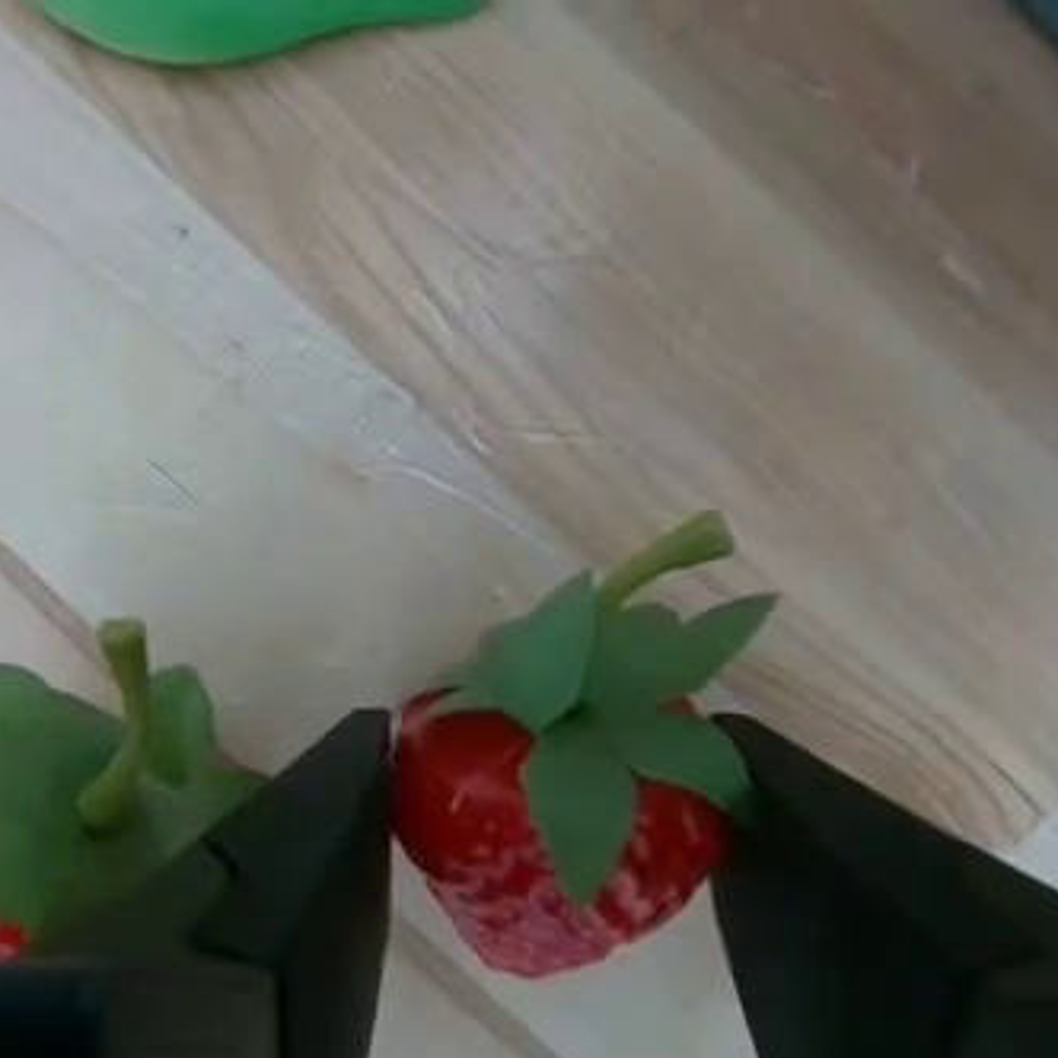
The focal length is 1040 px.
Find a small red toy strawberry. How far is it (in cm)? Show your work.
Pixel: (568, 779)
Edge pixels: (519, 618), (697, 886)
Apparent size = sqrt((697 - 519)^2 + (886 - 618)^2) = 322 px
Real size ≈ 3.0 cm
Distance = focal length * real size / apparent size = 1040 * 3.0 / 322 = 9.7 cm
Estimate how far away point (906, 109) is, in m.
0.114
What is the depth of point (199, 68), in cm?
11.7
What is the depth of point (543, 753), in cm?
9.1
